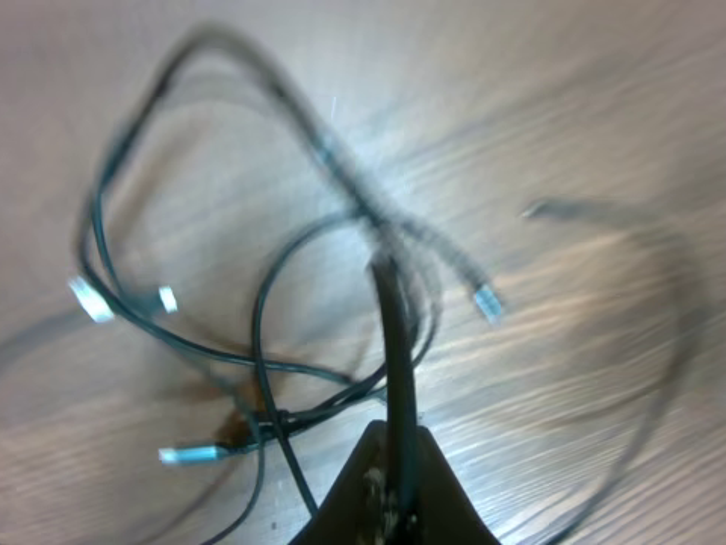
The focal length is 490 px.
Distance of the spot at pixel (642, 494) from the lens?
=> about 0.341 m
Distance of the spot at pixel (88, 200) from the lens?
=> about 0.285 m
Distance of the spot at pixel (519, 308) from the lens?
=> about 0.322 m
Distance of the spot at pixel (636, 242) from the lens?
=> about 0.331 m
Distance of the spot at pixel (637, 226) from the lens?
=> about 0.331 m
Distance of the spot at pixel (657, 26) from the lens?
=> about 0.326 m
